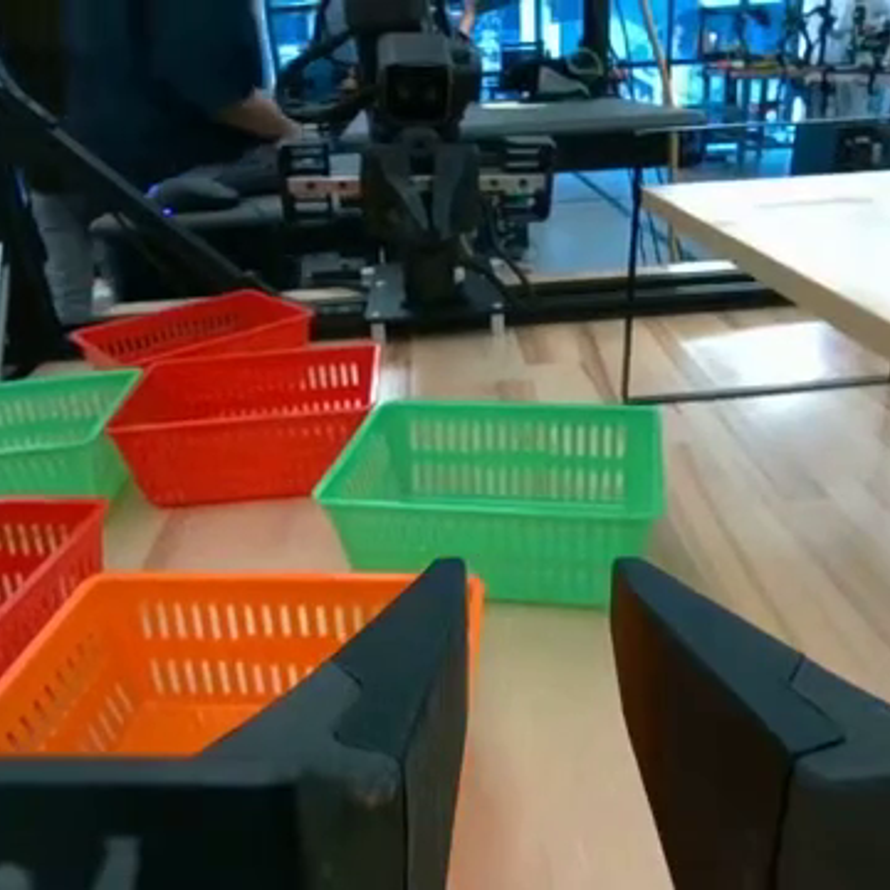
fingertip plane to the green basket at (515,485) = 30 cm
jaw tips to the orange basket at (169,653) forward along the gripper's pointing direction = 16 cm
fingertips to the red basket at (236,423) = 37 cm
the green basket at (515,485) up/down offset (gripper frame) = down: 11 cm
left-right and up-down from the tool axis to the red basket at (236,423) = left: 14 cm, then down: 9 cm
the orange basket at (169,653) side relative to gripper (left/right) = left
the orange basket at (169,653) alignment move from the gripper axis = left: 13 cm, then down: 12 cm
